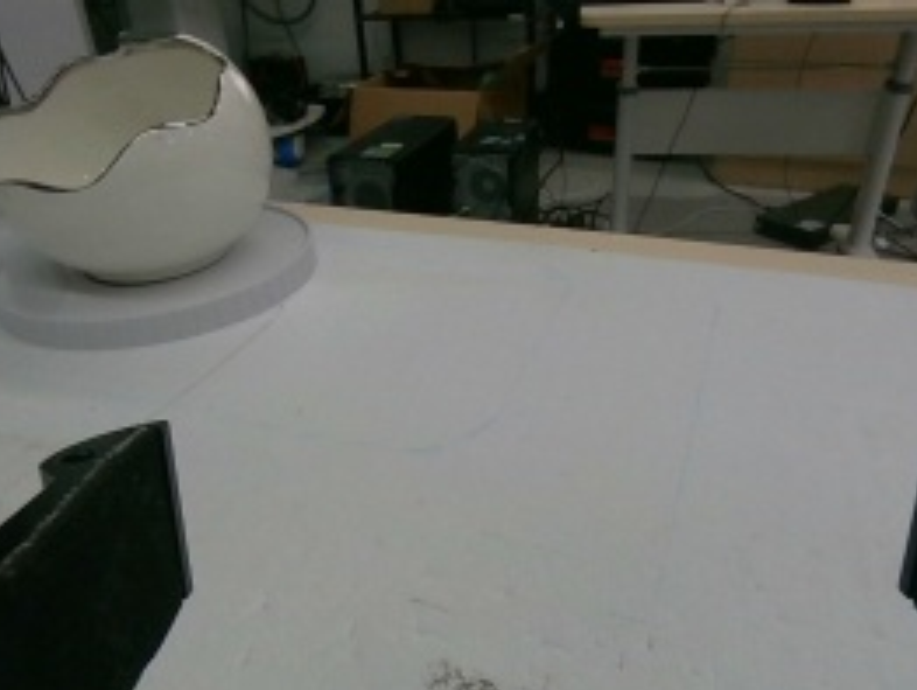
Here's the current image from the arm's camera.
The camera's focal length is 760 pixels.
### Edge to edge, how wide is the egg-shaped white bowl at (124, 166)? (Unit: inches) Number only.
5.0

